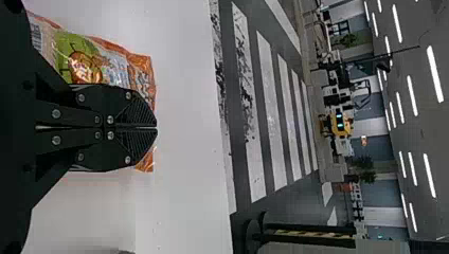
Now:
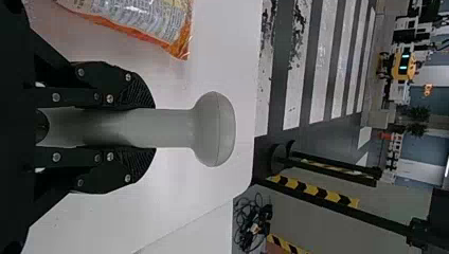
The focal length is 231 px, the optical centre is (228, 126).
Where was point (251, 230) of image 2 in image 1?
out of view
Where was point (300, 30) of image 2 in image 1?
[248, 106]
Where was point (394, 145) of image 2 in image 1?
[355, 194]
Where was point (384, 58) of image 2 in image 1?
[323, 119]
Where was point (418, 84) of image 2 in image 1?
[356, 136]
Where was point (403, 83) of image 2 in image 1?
[344, 137]
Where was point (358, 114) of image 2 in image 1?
[316, 172]
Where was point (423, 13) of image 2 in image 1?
[339, 81]
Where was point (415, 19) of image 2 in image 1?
[336, 86]
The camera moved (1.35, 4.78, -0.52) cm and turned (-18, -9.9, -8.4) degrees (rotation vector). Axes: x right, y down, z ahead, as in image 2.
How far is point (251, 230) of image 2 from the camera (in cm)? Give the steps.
Same point in image 1: out of view, so can't triangulate
Depth by eye ≈ 206.8 cm
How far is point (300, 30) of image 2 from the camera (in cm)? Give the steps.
Same point in image 1: (248, 106)
Lens distortion: small
Corrected for the turn = (248, 106) rotated by (18, 9.9, 8.4) degrees = (302, 33)
Shift in y = 33 − 30 = 3 px, too small to triangulate
Depth by eye ≈ 234.4 cm
